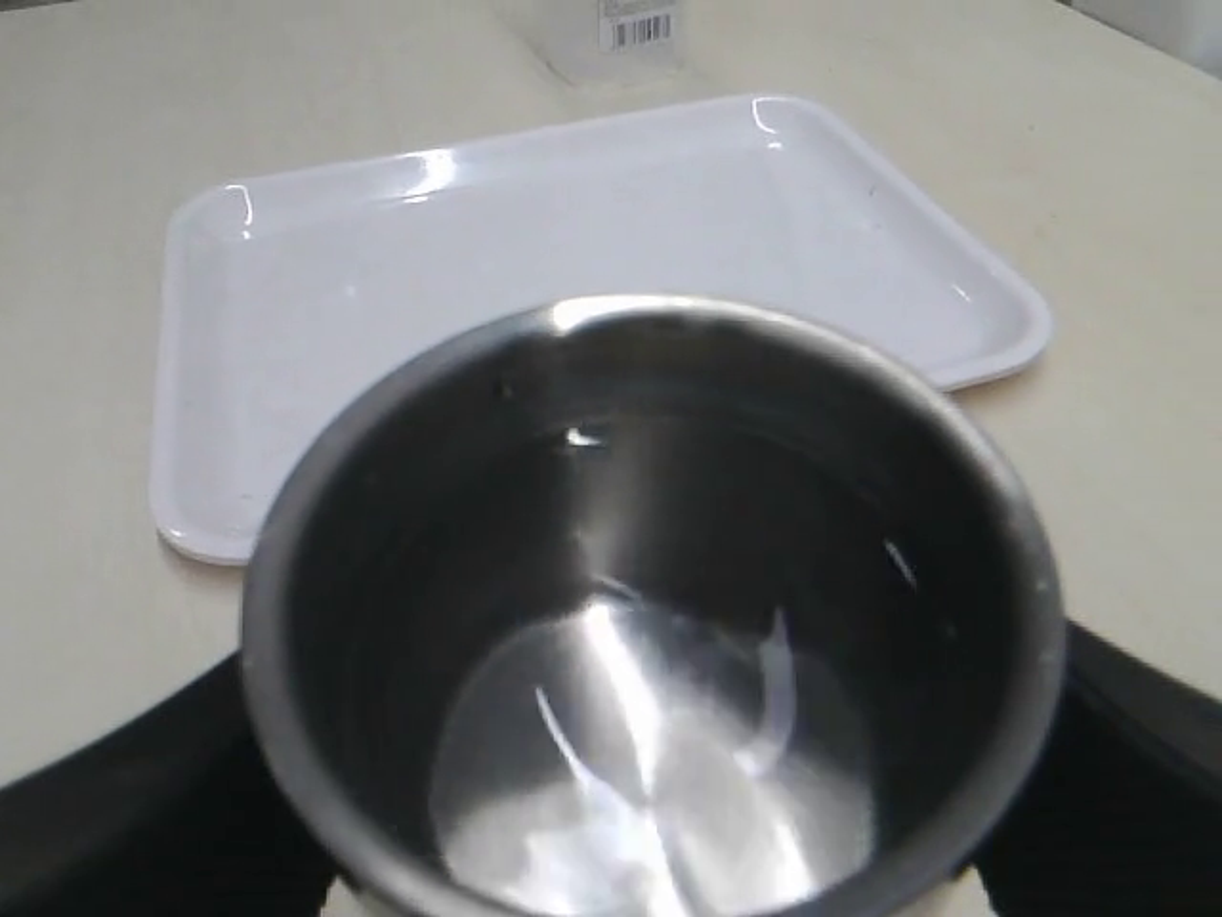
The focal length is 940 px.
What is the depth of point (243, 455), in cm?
26.7
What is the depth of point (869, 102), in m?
0.436
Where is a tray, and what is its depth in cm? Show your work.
Pixel: (312, 277)
Edges: (157, 392), (930, 202)
Apparent span = √((930 − 157)² + (392 − 202)²) = 796 px
Actual span ≈ 26.5 cm
Depth = focal length × actual span ÷ apparent span = 940 × 26.5 ÷ 796 = 31.3 cm
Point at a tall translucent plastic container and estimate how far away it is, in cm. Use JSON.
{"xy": [592, 39], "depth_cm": 43.4}
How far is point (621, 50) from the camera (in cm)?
44.0
